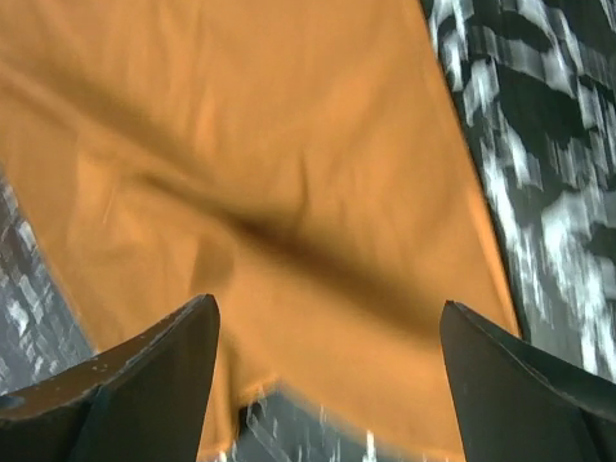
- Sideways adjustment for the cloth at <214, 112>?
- Left 2.9 in
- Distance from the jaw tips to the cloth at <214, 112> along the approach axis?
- Approximately 7.9 in
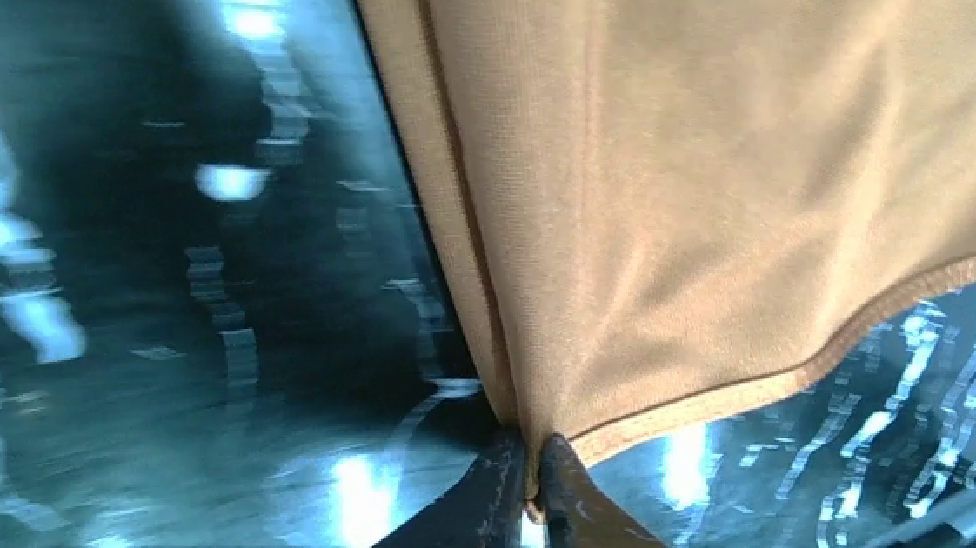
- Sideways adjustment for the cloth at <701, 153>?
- Right 1.3 in
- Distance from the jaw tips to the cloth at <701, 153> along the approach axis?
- Approximately 1.3 in
